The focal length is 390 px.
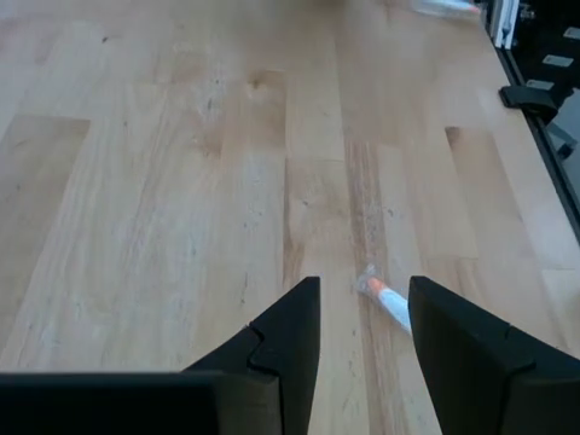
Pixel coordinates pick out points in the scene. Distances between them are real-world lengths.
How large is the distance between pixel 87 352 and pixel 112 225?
0.250 ft

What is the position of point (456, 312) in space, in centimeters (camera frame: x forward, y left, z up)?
(7.8, -3.5, -2.0)

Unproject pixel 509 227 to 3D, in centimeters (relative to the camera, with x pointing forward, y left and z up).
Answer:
(28.3, -16.8, -0.8)

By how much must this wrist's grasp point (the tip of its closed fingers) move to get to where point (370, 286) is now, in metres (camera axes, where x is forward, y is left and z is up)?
(0.135, -0.030, -0.024)

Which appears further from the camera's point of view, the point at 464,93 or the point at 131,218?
the point at 464,93

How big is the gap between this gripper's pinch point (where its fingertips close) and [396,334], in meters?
0.14

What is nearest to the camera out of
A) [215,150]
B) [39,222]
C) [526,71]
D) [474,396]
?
[474,396]

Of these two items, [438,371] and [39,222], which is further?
[39,222]

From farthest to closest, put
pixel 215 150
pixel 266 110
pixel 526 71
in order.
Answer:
pixel 526 71 > pixel 266 110 > pixel 215 150

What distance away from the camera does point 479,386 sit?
64mm

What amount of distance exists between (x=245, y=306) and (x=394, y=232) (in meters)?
0.11

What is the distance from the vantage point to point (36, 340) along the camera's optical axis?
0.692 ft

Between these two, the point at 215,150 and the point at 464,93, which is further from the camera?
the point at 464,93

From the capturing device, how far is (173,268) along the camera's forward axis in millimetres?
239

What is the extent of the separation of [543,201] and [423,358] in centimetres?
27.8

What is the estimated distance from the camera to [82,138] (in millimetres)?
283

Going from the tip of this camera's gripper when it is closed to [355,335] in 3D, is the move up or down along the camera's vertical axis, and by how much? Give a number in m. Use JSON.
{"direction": "down", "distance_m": 0.050}

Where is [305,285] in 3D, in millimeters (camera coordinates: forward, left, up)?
(99, -4, -17)

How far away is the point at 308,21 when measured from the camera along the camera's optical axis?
39.3 cm

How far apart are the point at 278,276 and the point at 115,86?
0.654 ft

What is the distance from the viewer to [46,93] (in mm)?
301

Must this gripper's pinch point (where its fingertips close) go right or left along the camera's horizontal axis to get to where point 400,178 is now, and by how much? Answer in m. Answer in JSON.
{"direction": "right", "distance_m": 0.065}

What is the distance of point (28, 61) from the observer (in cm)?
31.7

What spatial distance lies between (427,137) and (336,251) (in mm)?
143

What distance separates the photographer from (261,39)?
368 mm

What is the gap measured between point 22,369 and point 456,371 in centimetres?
21.4

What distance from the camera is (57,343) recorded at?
0.693ft
